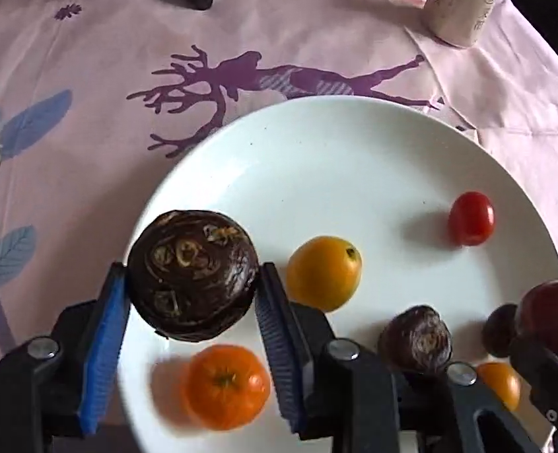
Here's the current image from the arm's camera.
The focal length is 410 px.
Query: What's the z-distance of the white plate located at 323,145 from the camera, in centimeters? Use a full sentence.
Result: From where the picture was taken, the white plate located at 323,145 is about 24.0 centimetres away.
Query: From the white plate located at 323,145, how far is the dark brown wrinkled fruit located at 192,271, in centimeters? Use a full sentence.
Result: The distance from the white plate located at 323,145 to the dark brown wrinkled fruit located at 192,271 is 15.2 centimetres.
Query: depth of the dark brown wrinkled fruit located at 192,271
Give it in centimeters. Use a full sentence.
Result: The range from the camera to the dark brown wrinkled fruit located at 192,271 is 10.9 centimetres.
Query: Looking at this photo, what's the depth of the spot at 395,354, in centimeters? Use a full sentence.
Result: The camera is separated from the spot at 395,354 by 18.4 centimetres.
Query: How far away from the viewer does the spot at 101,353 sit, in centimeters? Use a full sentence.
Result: The spot at 101,353 appears at a camera distance of 8.1 centimetres.
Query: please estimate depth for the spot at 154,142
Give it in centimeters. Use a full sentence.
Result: The depth of the spot at 154,142 is 23.7 centimetres.
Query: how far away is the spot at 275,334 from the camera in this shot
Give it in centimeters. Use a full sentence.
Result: From the lens, the spot at 275,334 is about 10.1 centimetres away.
